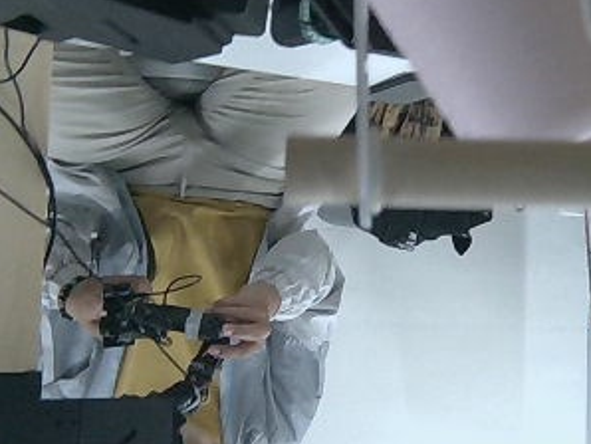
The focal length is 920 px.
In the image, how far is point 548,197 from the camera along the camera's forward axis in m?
0.133

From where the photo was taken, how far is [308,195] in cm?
14.0

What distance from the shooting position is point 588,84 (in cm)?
20.0

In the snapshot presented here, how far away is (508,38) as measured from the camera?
20.9 cm

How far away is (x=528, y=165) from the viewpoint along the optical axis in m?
0.133
